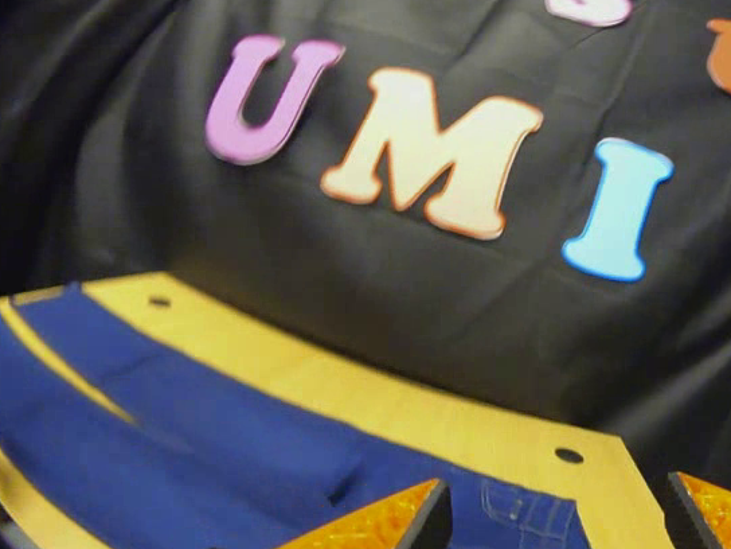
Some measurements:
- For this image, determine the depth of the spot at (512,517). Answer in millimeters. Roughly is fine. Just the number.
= 429
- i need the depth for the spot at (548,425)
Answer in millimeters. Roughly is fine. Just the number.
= 736
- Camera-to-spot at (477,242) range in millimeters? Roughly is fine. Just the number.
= 745
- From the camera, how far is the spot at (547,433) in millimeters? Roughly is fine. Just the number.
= 698
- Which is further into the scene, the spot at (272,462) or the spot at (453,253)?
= spot at (453,253)
